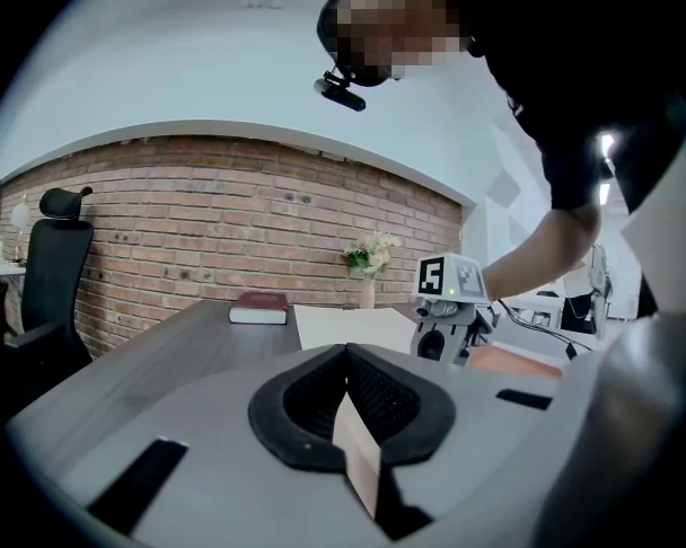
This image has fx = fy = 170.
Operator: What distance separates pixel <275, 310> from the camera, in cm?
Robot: It's 45.7 cm away.
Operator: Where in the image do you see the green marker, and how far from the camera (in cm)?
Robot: The camera can't see the green marker from here.
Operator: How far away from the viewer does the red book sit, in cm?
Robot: Approximately 44.6 cm.
